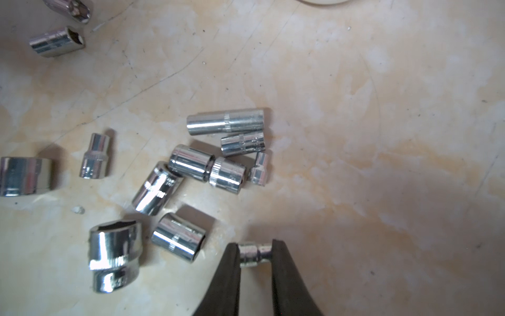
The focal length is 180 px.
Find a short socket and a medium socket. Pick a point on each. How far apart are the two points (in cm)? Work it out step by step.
Short socket: at (160, 186), depth ≈ 10.0 cm
Medium socket: at (235, 121), depth ≈ 10.6 cm
Difference across the image ≈ 5.5 cm
Depth difference = 10.6 - 10.0 = 0.6 cm
Straight-line distance = √(difference across the image² + depth difference²) = √(5.5² + 0.6²) = 5.5 cm
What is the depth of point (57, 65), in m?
0.12
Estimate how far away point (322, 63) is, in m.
0.12
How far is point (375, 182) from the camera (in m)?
0.11
